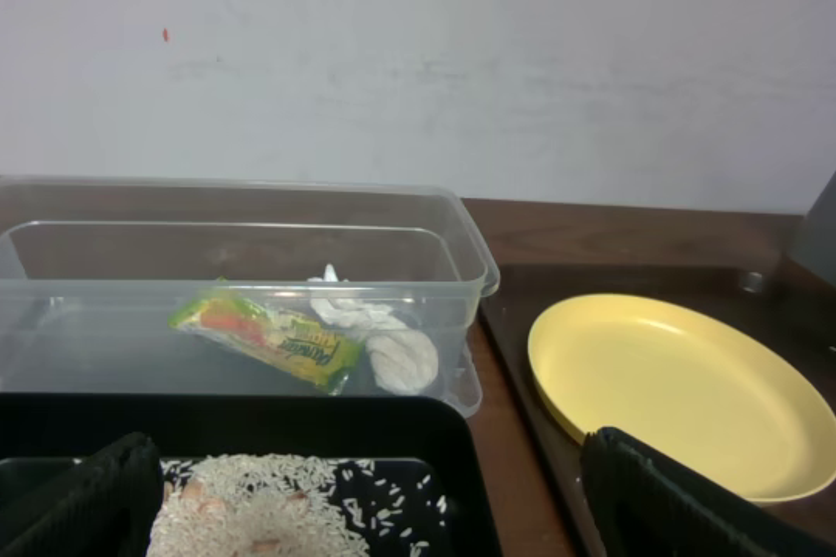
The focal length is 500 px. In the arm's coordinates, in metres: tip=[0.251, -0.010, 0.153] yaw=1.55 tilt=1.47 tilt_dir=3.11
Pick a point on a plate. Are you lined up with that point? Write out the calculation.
Plate: pixel (649, 370)
Where the gripper would land, going straight down: below the picture
Gap right in the picture ~ 0.213 m
Gap up in the picture ~ 0.207 m
Picture right, in the arm's axes = (cos(yaw), sin(yaw)) = (cos(1.55), sin(1.55)) = (0.021, 1.000)
Picture up, in the arm's axes = (-sin(yaw), cos(yaw)) = (-1.000, 0.021)
Move = gap right * picture right + gap up * picture up = 0.213 * (0.021, 1.000) + 0.207 * (-1.000, 0.021) = (-0.203, 0.217) m
New position = tip + move = (0.251, -0.010) + (-0.203, 0.217) = (0.048, 0.207) m
Length of the move = sqrt((-0.203)**2 + 0.217**2) = 0.297 m
Lined up (within 0.02 m)? 0.297 >= 0.02, so no
